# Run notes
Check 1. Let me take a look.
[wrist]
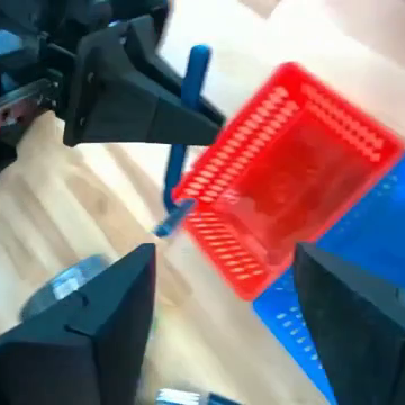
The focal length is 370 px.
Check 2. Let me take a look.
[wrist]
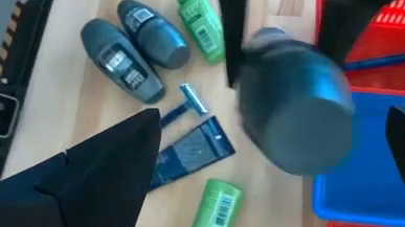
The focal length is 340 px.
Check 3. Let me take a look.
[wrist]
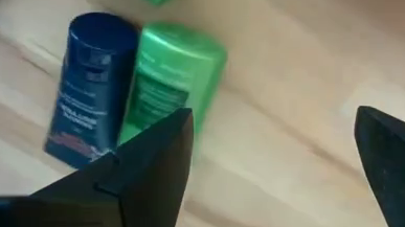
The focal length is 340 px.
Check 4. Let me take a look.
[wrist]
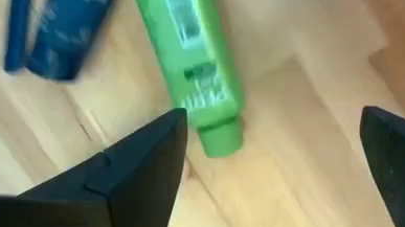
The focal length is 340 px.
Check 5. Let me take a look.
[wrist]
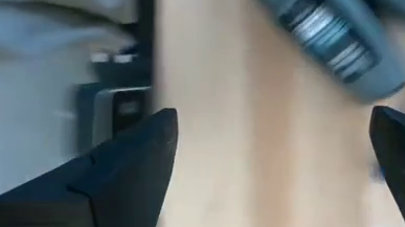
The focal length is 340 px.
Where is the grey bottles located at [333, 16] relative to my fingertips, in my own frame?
Right by 30 mm / up by 22 mm / forward by 69 mm

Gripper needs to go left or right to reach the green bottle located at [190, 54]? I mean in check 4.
Left

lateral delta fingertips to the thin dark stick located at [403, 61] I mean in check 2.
Right by 157 mm

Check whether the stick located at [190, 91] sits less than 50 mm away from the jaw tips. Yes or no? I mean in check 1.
No

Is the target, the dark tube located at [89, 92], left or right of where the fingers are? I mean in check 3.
Left

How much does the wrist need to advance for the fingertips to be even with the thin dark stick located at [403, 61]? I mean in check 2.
Around 256 mm

